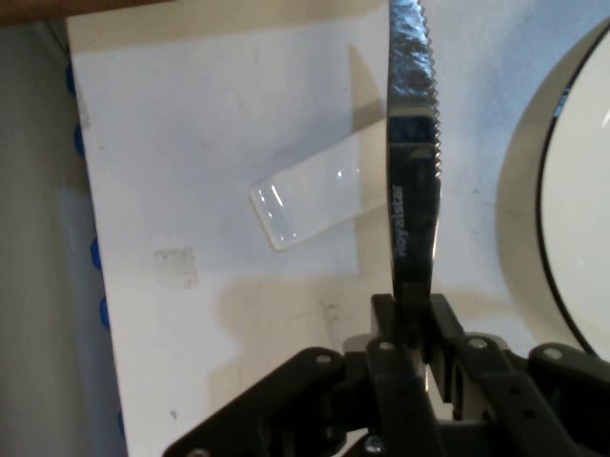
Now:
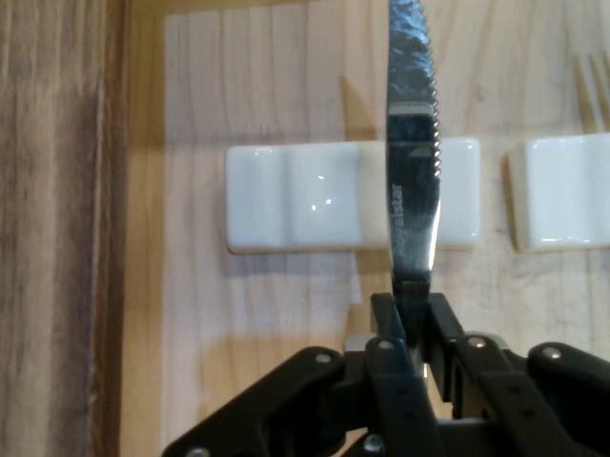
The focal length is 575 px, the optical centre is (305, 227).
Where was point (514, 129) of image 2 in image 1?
out of view
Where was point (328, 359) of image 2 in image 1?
on the gripper
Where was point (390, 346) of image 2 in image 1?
on the gripper
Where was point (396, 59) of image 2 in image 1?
moved
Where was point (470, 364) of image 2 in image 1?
on the gripper
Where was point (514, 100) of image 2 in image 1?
out of view
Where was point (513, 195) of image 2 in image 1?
out of view
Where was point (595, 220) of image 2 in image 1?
out of view
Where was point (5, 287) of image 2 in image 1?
out of view
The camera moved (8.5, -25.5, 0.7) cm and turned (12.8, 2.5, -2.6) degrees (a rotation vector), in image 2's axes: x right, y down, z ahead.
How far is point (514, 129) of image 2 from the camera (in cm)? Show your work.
Same point in image 1: out of view, so can't triangulate
Depth: about 24.8 cm
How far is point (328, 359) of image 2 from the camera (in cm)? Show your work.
Same point in image 1: it moves with the camera, so can't triangulate
Depth: about 13.5 cm
